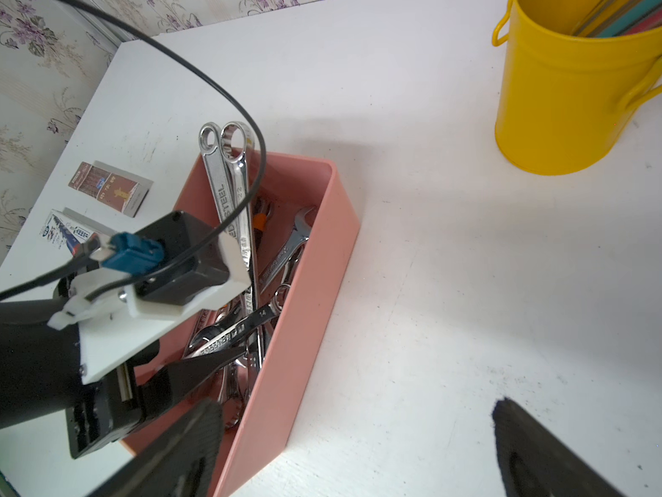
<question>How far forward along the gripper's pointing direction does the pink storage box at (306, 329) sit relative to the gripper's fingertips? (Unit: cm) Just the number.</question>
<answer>12</answer>
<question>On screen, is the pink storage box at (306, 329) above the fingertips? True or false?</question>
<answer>true</answer>
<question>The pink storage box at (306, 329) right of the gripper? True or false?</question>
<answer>false</answer>
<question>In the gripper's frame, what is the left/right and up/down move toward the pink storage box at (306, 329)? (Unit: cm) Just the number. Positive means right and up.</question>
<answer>-3, -7</answer>
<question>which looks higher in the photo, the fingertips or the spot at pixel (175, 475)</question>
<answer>the fingertips</answer>
